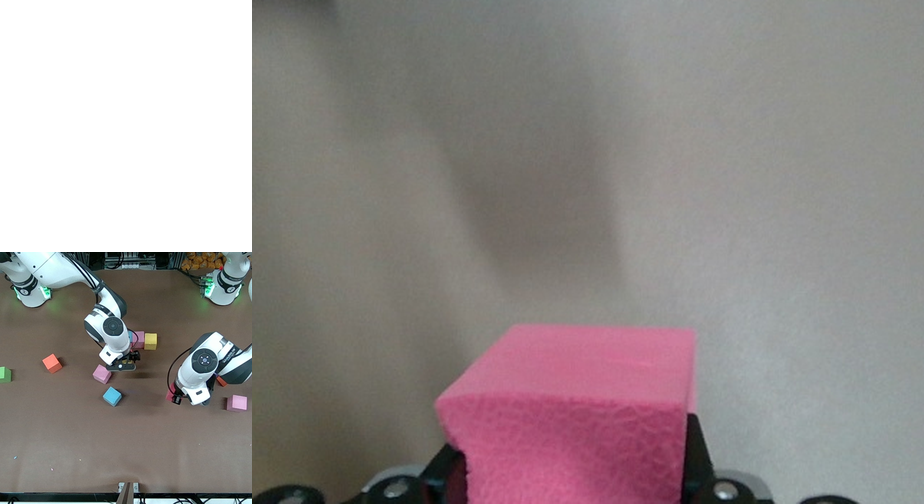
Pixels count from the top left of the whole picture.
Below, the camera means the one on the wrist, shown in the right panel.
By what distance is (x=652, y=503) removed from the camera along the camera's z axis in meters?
0.125

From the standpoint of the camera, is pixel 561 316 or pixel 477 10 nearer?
pixel 477 10

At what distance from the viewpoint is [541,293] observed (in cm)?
29.2

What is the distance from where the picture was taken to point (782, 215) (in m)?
0.274

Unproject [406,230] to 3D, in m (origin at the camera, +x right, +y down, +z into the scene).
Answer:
(-0.093, -0.011, 0.291)

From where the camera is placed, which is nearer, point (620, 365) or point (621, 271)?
point (620, 365)

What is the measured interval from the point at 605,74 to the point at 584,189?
5.6 centimetres

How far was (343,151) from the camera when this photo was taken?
0.935ft

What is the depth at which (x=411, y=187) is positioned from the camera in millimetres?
286

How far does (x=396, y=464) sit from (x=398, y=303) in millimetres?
96

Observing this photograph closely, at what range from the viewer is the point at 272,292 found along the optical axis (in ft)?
0.999

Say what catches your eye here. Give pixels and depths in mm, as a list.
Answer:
- red-pink block [570,458]: 128 mm

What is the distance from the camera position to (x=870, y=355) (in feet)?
0.934

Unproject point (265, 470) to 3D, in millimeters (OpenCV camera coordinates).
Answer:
(-185, 126, 328)

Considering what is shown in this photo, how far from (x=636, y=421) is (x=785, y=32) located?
211mm

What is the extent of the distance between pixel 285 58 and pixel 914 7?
0.302 m

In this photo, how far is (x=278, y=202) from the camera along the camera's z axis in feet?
0.963

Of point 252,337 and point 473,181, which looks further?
point 252,337
